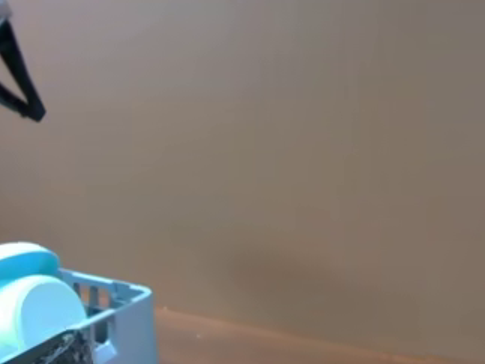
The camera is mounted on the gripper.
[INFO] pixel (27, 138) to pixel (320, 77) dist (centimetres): 53.2
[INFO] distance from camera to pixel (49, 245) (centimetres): 89.7
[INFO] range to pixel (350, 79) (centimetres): 60.3
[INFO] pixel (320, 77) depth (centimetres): 62.2
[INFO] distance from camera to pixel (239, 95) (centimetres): 68.3
